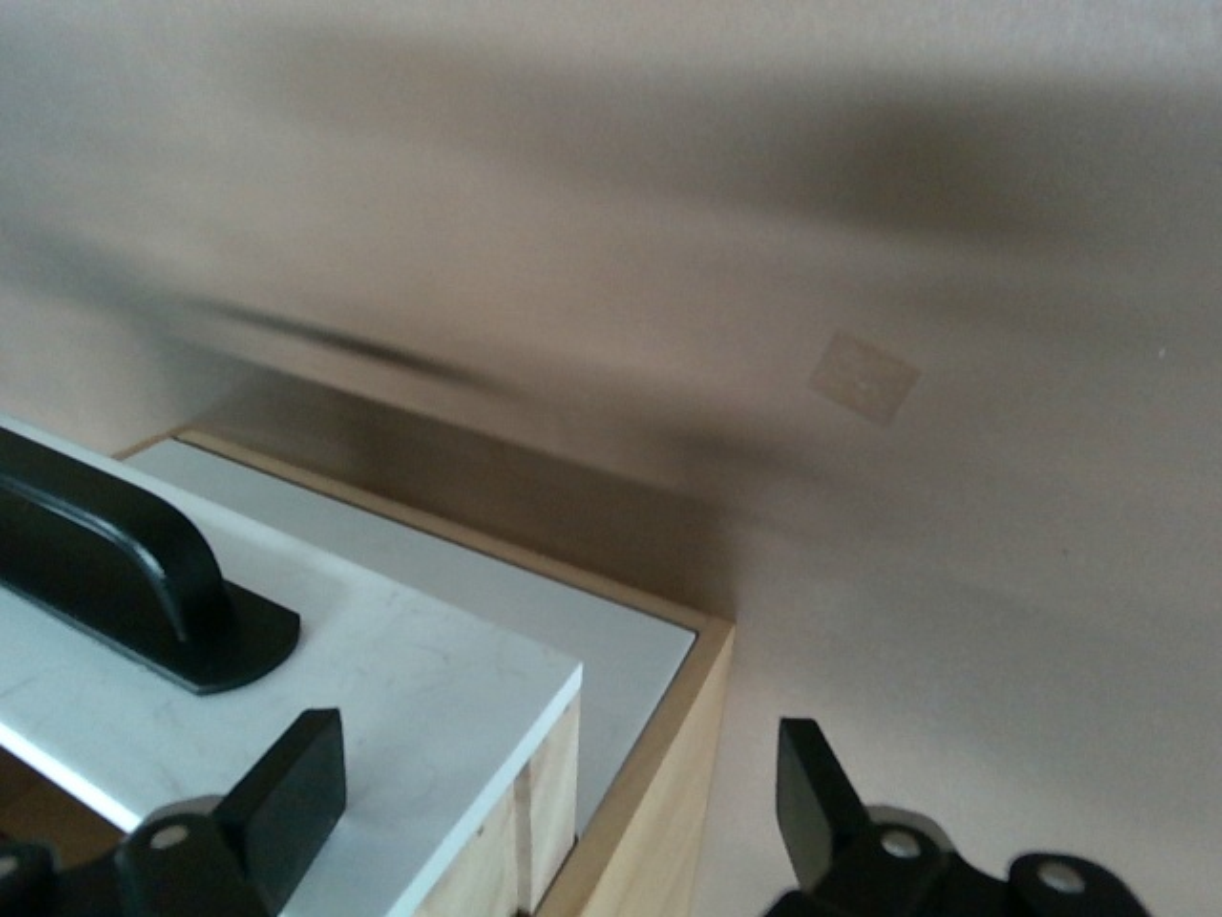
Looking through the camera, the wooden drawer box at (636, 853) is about two hundred forty-four millimetres away.
